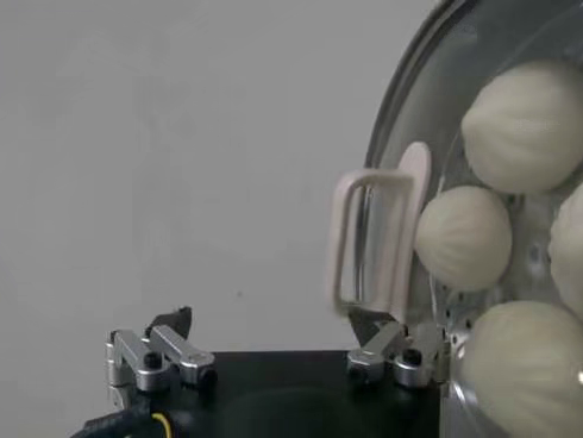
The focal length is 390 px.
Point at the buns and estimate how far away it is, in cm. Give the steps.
Pixel: (528, 125)
Opposite edges: (480, 92), (581, 161)
Size in the image = √((581 - 480)² + (161 - 92)²) = 122 px
Physical size ≈ 6.6 cm
Distance = focal length · physical size / size in the image = 390 · 6.6 / 122 = 21.1 cm
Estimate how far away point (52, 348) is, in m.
0.528
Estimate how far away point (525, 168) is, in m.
0.221
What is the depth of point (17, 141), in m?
0.524
